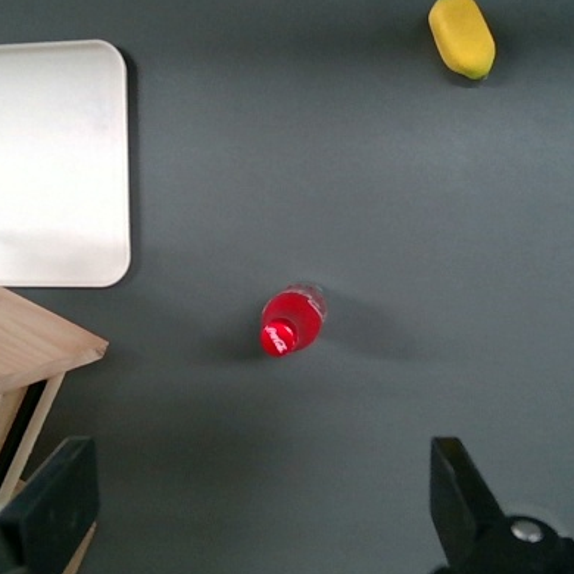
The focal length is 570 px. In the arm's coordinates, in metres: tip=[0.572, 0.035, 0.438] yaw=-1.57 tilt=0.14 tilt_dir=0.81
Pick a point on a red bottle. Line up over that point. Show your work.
Red bottle: pixel (290, 323)
Spot straight below the gripper: (331, 289)
Offset right in the picture ~ -0.024 m
Offset up in the picture ~ -0.009 m
Picture right, in the arm's axes = (cos(yaw), sin(yaw)) = (cos(-1.57), sin(-1.57)) = (0.001, -1.000)
Picture up, in the arm's axes = (-sin(yaw), cos(yaw)) = (1.000, 0.001)
Move = offset right * picture right + offset up * picture up = -0.024 * (0.001, -1.000) + (-0.009) * (1.000, 0.001) = (-0.009, 0.024) m
Target = tip + move = (0.572, 0.035) + (-0.009, 0.024) = (0.563, 0.059) m
Distance to move = sqrt((-0.009)**2 + 0.024**2) = 0.026 m
Lined up to begin with (within 0.02 m)? 0.026 >= 0.02, so no
